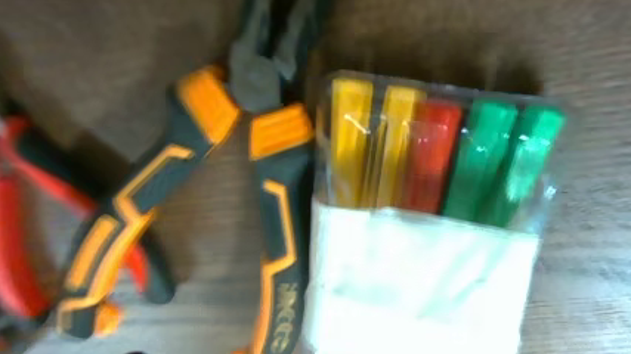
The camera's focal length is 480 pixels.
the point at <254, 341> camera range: 16.4 centimetres
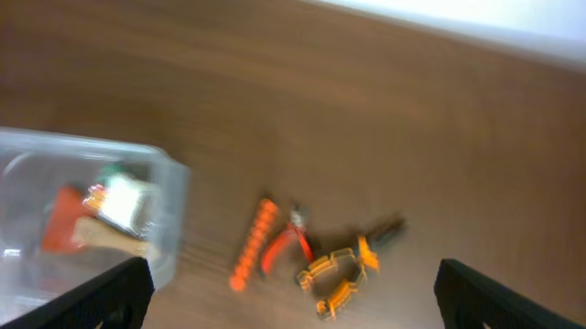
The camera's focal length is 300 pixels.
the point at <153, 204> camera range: 40.1 centimetres
